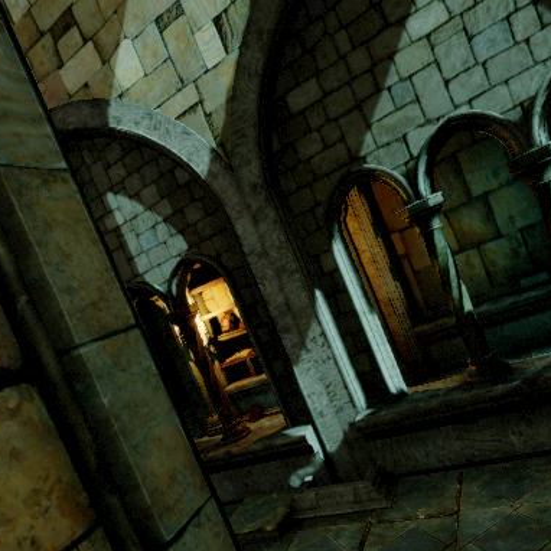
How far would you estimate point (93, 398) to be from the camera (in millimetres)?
1936

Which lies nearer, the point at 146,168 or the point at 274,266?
the point at 274,266

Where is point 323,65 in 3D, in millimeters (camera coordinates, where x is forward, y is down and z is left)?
(4750, -1999, -454)

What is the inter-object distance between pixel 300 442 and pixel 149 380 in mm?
3224

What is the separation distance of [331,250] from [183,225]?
74.9 inches

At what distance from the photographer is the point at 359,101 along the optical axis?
4.67 metres

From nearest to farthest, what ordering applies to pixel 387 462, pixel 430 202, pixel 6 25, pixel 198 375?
pixel 6 25 < pixel 430 202 < pixel 387 462 < pixel 198 375

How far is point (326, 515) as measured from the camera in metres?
4.54

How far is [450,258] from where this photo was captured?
452 centimetres

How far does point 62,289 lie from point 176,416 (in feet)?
2.78

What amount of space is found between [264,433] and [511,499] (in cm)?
277

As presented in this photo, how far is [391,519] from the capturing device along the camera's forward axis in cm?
408

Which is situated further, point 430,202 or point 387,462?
point 387,462

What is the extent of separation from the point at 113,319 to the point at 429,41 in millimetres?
3782

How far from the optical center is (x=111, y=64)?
5.65 metres

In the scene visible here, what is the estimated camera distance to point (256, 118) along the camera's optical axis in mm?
4932

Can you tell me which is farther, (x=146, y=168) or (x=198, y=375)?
(x=198, y=375)

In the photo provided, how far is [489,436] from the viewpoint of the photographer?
436 centimetres

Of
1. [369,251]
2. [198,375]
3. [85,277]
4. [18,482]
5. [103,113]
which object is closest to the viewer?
[18,482]

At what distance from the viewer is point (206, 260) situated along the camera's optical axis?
544 centimetres

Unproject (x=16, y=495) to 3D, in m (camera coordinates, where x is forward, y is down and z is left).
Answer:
(1.62, 0.83, 0.98)

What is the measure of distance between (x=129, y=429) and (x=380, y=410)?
133 inches

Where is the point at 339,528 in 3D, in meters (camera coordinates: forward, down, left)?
(4.23, 2.44, -0.61)
